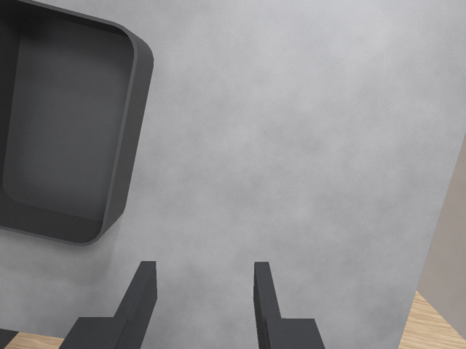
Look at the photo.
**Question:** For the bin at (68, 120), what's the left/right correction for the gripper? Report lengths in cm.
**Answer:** left: 12.4

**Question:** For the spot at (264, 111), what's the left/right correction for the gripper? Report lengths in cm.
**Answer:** right: 4.2

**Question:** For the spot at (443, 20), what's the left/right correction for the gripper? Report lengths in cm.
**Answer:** right: 18.5

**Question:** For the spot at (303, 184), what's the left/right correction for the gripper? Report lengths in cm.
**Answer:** right: 7.7

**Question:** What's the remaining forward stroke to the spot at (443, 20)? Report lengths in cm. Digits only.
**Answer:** 16.1

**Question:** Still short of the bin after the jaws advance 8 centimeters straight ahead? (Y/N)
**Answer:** Y

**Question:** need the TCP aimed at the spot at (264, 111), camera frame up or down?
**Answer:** up

